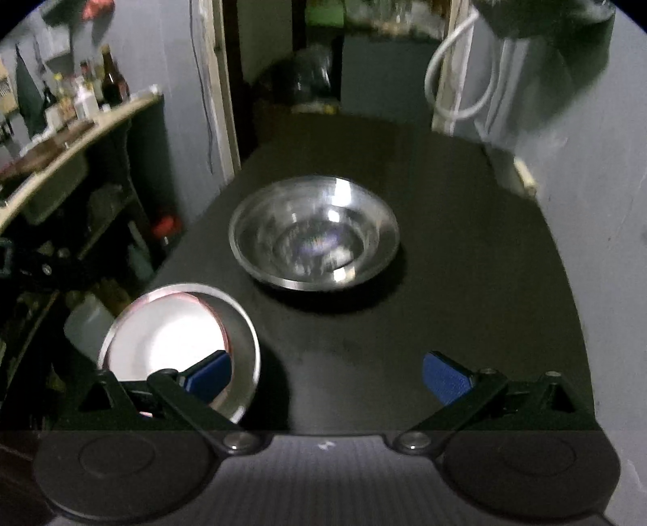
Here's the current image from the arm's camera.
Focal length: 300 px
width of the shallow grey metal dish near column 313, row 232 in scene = 0.172m
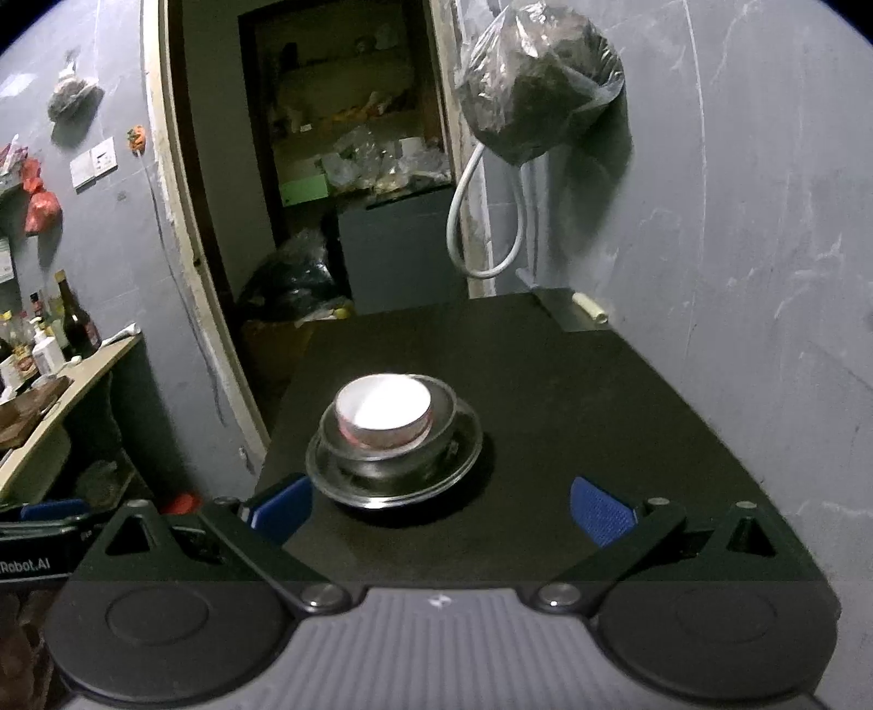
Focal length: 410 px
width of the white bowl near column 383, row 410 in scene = 0.082m
